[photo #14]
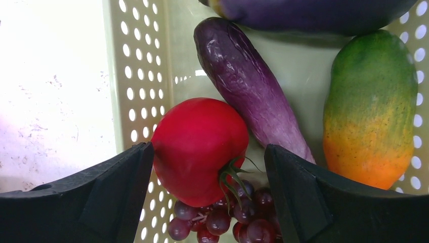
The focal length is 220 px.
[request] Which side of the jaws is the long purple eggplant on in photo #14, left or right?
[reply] right
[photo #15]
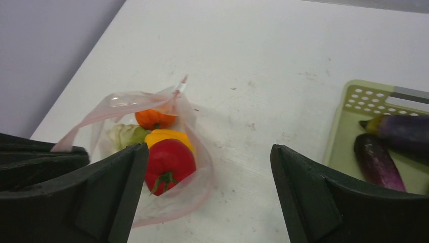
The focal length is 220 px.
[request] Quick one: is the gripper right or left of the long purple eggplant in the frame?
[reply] left
